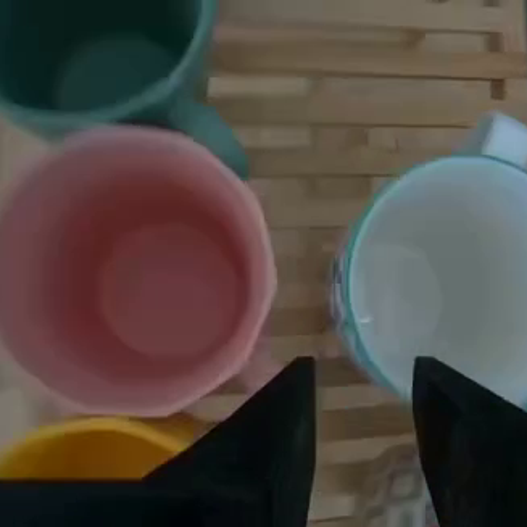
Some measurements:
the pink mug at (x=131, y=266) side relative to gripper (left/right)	left
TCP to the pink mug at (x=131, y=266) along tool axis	0.139 m
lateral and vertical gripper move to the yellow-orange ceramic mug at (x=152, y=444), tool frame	left: 0.065 m, down: 0.045 m
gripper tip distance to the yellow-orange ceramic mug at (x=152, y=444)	0.090 m
